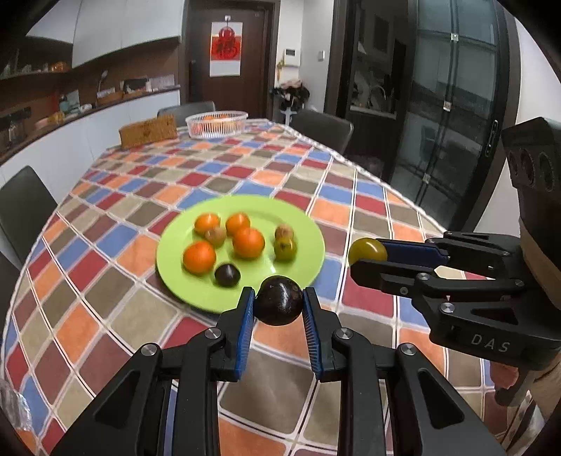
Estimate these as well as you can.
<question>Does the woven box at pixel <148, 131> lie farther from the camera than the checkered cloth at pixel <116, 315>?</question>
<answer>yes</answer>
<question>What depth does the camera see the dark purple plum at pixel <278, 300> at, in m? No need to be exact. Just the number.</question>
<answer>0.11</answer>
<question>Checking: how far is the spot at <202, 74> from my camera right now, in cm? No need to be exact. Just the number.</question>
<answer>166</answer>
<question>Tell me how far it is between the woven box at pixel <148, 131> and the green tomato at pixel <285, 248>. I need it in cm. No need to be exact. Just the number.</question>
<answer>83</answer>
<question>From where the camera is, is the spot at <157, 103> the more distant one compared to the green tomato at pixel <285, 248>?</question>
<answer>yes</answer>
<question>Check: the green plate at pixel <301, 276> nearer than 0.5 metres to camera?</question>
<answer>yes</answer>
